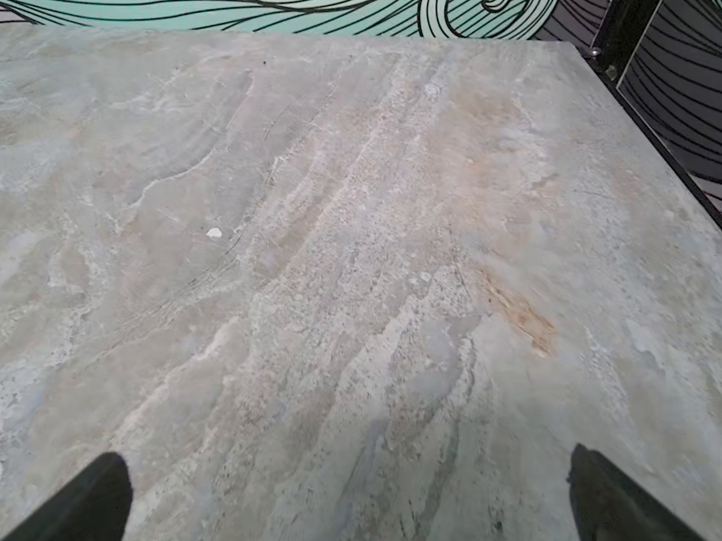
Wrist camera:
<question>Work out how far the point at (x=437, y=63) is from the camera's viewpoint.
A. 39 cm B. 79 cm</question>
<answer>A</answer>
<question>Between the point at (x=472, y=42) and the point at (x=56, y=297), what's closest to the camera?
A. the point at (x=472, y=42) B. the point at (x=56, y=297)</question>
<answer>B</answer>
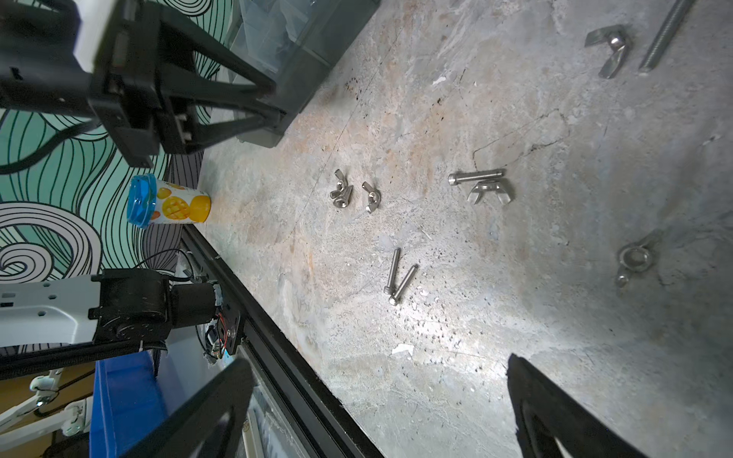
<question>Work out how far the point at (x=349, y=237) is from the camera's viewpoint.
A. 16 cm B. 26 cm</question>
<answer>B</answer>
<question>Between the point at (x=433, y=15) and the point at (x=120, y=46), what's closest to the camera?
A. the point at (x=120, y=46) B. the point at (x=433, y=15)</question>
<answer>A</answer>
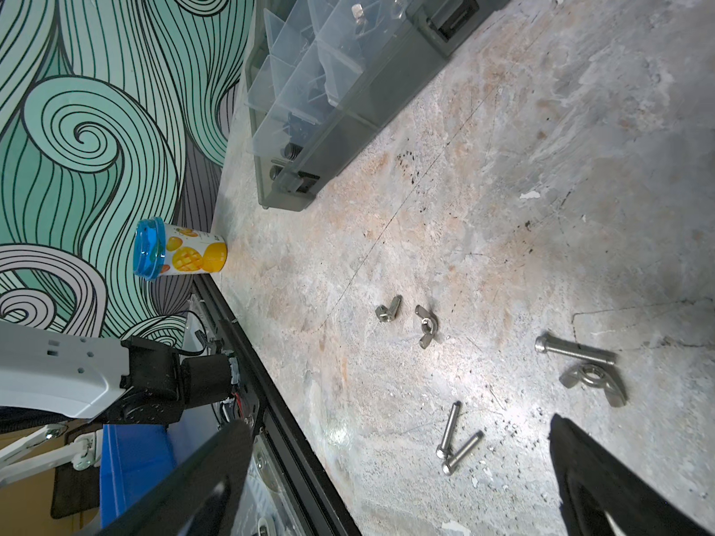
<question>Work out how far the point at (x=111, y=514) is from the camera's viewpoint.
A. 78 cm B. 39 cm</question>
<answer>A</answer>
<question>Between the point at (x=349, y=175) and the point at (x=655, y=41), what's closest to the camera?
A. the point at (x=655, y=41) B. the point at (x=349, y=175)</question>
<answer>A</answer>
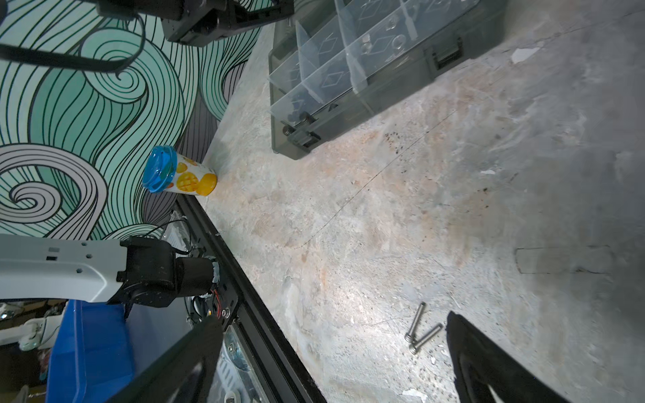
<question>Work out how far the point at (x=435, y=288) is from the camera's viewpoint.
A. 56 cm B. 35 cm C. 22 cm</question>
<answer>C</answer>
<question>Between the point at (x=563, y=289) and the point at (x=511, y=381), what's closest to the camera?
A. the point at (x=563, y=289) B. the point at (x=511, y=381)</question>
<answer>B</answer>
